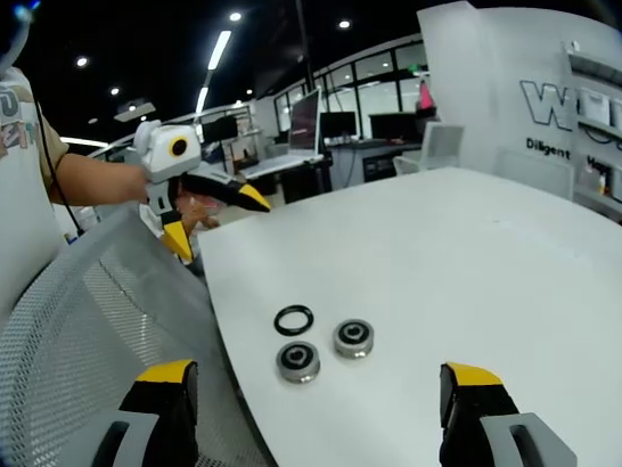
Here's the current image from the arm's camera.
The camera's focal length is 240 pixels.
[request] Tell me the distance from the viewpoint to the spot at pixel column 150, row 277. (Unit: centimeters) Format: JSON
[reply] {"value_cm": 25.9}
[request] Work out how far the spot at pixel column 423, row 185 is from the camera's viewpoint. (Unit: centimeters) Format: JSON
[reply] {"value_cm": 77.1}
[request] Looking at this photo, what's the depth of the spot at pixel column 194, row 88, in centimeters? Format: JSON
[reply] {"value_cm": 327.9}
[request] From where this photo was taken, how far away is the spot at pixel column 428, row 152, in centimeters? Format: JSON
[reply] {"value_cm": 150.0}
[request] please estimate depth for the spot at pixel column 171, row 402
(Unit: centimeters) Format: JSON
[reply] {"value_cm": 5.9}
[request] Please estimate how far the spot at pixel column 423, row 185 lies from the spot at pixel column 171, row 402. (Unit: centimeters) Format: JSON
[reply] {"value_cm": 87.0}
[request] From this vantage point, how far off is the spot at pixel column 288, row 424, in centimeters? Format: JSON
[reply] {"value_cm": 15.7}
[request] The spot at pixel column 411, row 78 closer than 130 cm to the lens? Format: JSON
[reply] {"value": false}
